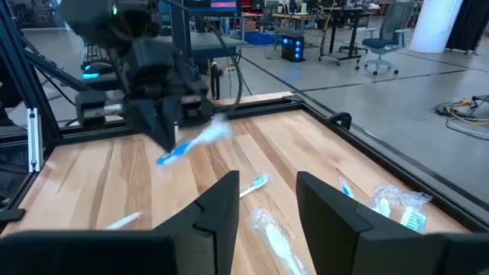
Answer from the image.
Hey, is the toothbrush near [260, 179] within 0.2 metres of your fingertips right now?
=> No.
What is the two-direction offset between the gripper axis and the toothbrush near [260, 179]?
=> Right by 0.022 metres and down by 0.205 metres.
